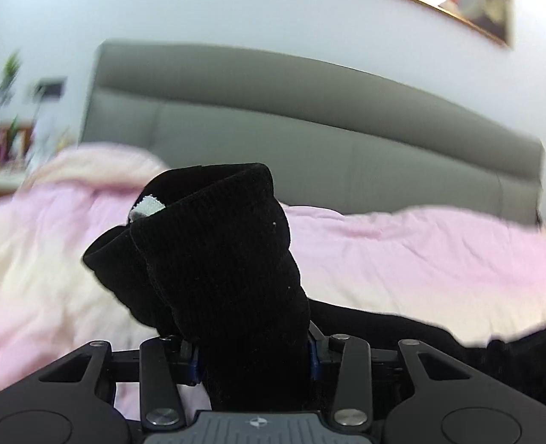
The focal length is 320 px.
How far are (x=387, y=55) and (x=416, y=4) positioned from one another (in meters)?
0.327

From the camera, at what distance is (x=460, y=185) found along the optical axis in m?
1.059

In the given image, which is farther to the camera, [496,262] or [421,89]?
[421,89]

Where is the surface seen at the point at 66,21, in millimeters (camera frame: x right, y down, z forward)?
(-955, -996, 1062)

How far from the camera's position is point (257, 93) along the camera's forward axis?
103.0 cm

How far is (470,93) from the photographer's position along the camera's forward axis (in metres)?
1.172

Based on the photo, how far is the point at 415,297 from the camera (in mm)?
552

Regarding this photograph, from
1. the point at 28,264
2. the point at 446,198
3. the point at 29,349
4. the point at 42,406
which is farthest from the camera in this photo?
the point at 446,198

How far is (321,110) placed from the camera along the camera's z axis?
104.2cm

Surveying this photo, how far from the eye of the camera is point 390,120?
105.3cm

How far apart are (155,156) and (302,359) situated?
1.016m

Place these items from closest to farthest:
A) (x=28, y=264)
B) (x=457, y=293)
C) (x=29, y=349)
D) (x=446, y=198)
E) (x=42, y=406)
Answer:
(x=42, y=406) → (x=29, y=349) → (x=28, y=264) → (x=457, y=293) → (x=446, y=198)

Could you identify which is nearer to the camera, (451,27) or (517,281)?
(517,281)

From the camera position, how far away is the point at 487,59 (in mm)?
1118

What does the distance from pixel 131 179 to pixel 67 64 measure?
997 mm

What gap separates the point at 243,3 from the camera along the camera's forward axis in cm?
109.2

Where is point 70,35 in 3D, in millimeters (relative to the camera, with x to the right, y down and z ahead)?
(-925, -910, 1086)

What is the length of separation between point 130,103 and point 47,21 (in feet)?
2.703

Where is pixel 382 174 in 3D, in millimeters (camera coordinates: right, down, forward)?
(367, -163, 1028)

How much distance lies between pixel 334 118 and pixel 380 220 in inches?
15.90

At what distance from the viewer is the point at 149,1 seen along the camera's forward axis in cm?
107.3

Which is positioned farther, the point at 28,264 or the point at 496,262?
the point at 496,262

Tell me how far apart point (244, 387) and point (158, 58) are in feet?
3.971
